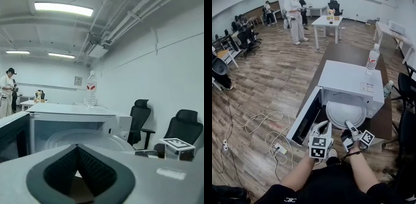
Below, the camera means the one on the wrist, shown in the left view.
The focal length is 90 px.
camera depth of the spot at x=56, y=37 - 9.9 ft
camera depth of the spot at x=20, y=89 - 12.2 ft
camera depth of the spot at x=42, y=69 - 13.8 ft
